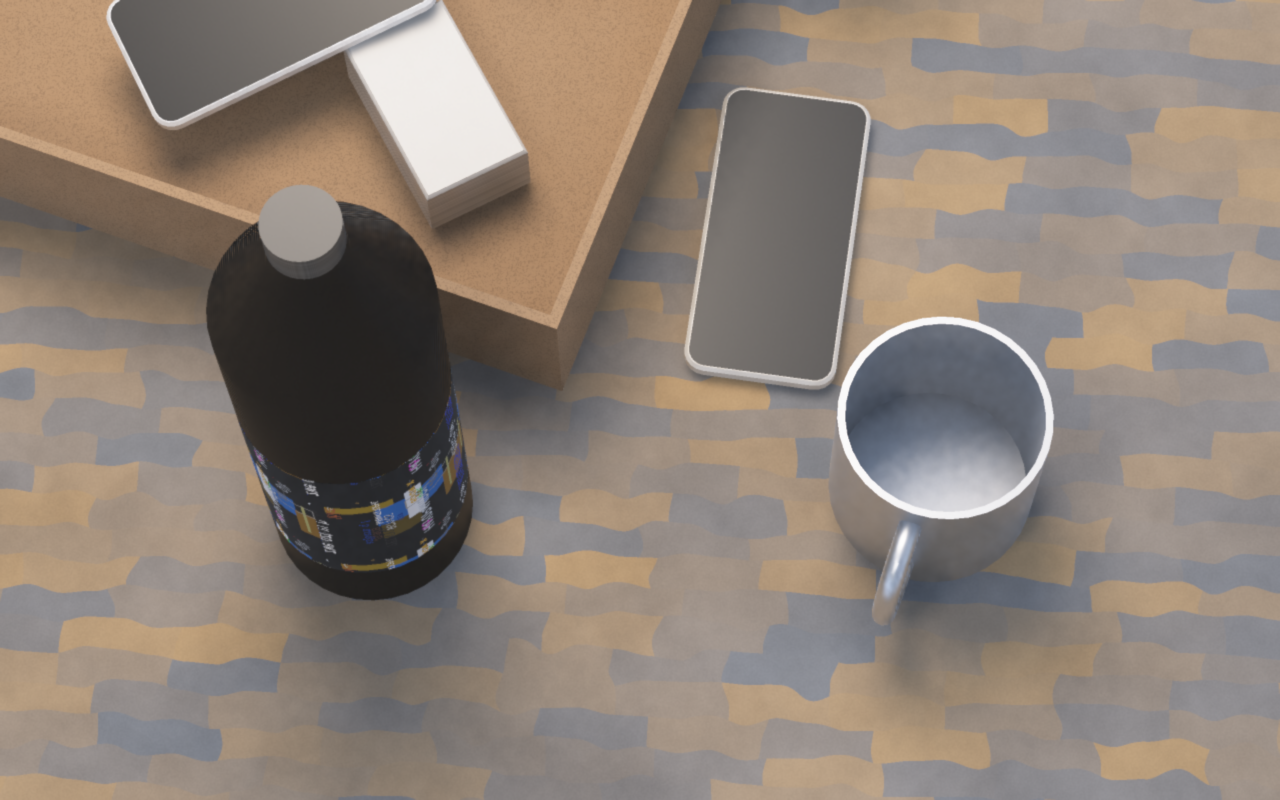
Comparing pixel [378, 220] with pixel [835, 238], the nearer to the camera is pixel [378, 220].
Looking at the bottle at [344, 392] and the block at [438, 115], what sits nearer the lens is the bottle.
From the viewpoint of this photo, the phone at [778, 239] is 1.50 metres away.
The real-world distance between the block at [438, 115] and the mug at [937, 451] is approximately 0.27 metres.
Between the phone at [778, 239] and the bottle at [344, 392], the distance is 0.33 metres.
